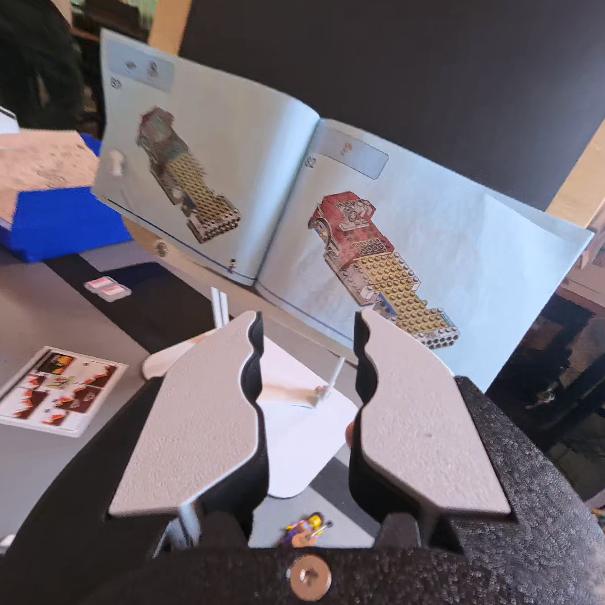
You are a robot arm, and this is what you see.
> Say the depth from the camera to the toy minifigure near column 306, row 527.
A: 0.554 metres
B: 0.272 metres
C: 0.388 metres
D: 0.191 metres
B
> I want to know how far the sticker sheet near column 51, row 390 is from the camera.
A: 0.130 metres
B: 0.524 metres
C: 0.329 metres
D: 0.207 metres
C
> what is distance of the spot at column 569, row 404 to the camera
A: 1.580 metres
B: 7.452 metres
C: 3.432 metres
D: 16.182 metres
A
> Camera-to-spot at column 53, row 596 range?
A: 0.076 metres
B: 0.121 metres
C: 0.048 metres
C
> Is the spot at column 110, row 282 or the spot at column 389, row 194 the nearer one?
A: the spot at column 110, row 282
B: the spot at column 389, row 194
B
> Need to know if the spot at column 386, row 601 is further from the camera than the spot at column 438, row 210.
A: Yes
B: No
B
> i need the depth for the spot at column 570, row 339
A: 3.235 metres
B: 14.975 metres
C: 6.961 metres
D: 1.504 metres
D
